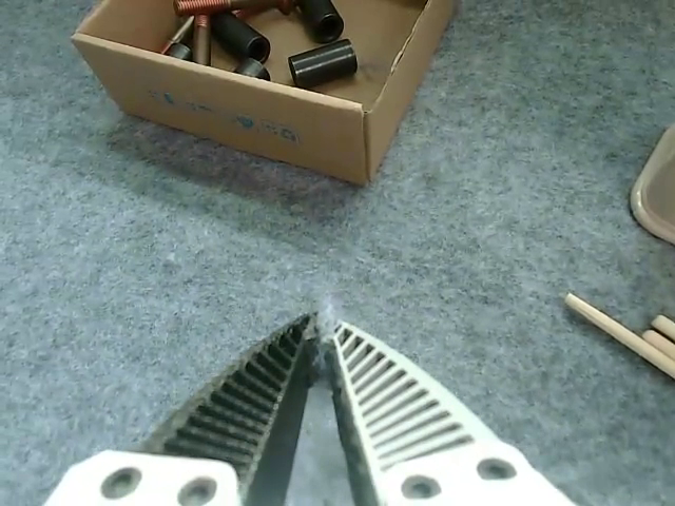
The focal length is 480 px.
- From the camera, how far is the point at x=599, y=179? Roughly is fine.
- About 0.23 m.
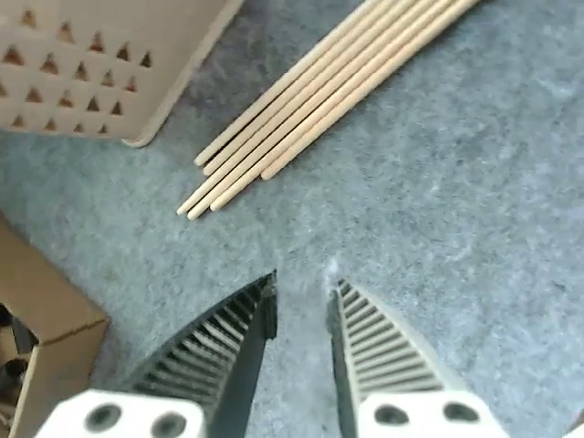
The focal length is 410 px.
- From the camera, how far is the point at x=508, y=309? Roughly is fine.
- About 0.18 m.
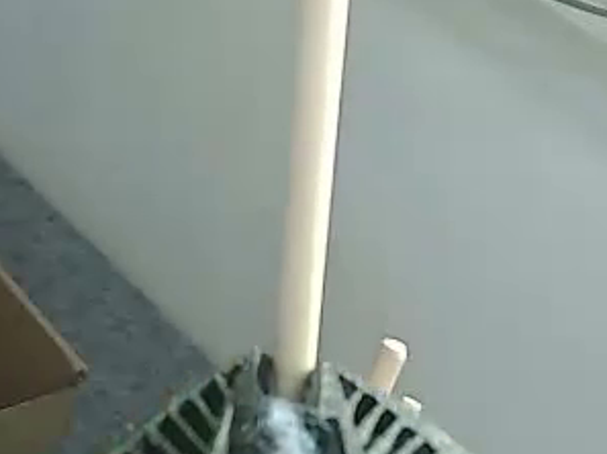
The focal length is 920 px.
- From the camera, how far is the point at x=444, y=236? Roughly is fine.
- About 0.40 m.
